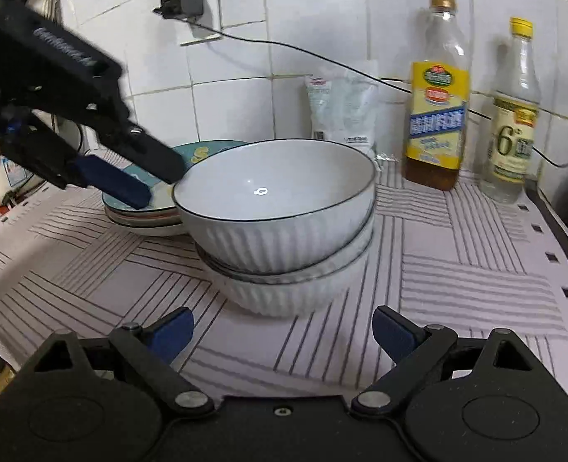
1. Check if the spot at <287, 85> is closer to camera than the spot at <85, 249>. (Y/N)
N
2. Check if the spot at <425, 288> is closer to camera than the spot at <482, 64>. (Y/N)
Y
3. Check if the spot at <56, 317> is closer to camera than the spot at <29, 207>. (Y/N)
Y
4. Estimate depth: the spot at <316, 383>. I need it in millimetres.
169 millimeters
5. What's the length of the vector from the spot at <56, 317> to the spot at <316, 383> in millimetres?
228 millimeters
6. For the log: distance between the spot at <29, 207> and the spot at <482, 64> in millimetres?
777 millimeters
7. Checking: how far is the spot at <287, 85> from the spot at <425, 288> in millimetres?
366 millimeters
